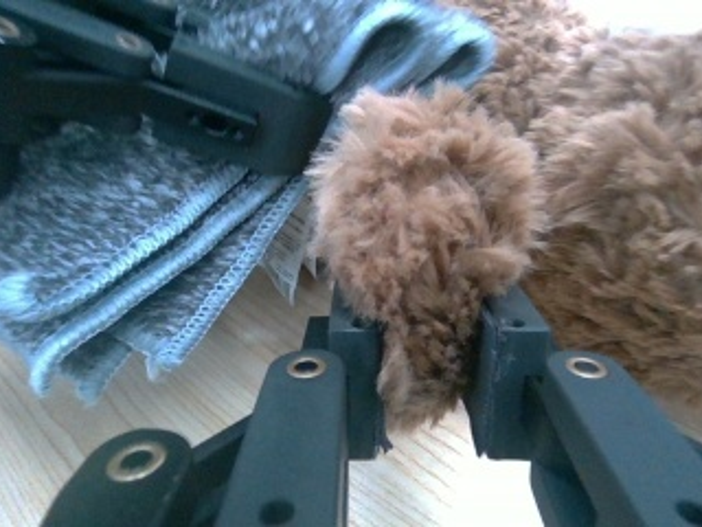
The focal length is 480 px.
How much more depth does the cloth at (121, 264) have than the spot at (367, 161), in inches? Just the number. 1.9
Given the spot at (29, 440) and the spot at (137, 200), return the one closer to the camera. spot at (137, 200)
Which has the lower depth value, the spot at (229, 203) or the spot at (575, 286)? spot at (575, 286)
distance camera the spot at (433, 451)
Use inches. Just the number. 6.0
Quick one: depth of the spot at (178, 117), in inches? Just the number. 4.9
